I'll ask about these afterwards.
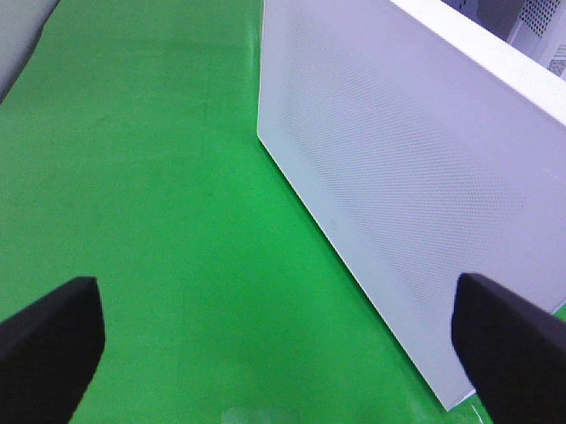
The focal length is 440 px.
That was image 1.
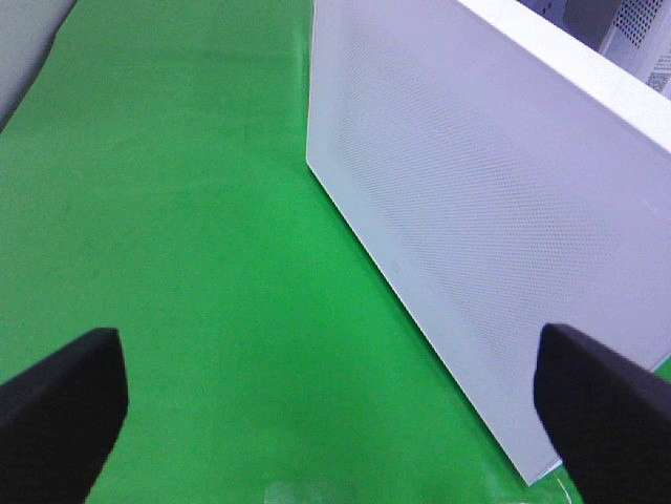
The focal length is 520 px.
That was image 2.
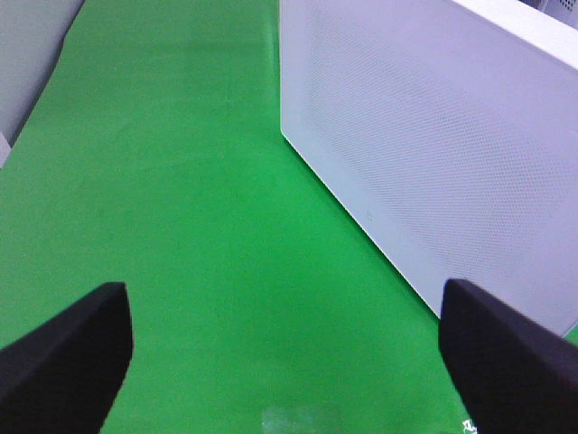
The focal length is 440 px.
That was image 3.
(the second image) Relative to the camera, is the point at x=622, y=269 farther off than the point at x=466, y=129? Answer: no
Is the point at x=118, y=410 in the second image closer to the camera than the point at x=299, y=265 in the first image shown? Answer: yes
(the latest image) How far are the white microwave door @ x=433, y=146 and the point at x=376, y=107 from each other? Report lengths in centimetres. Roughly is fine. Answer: 6 centimeters
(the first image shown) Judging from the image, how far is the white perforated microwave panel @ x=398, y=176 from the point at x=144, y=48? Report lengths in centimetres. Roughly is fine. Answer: 48 centimeters
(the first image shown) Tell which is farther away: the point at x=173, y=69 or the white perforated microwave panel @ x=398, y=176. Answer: the point at x=173, y=69
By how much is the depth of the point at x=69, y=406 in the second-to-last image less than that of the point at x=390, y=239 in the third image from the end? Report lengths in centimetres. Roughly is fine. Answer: 23 centimeters
